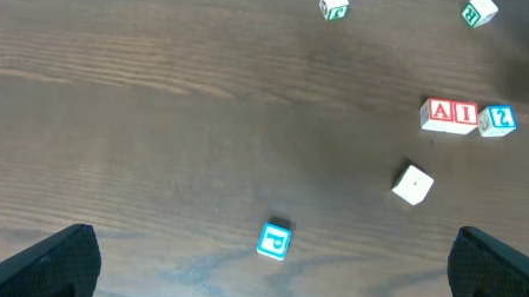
How far should I advance the hand so its fingertips are level with the white block located at <412, 185>? Roughly is fine. 0.28 m
need to line the fingers up with the white block located at <412, 185>, which way, left or right? right
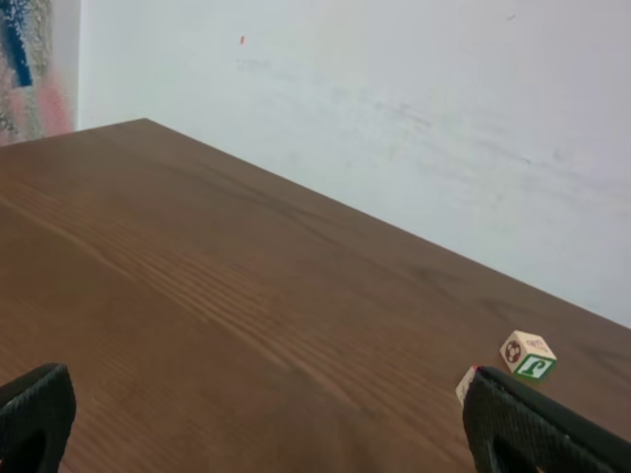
How far should I advance the hand so its fingertips are level with the block located at <530, 359>? Roughly is fine. 0.23 m
need to line the fingers up with the block located at <530, 359>, which way, left or right? right
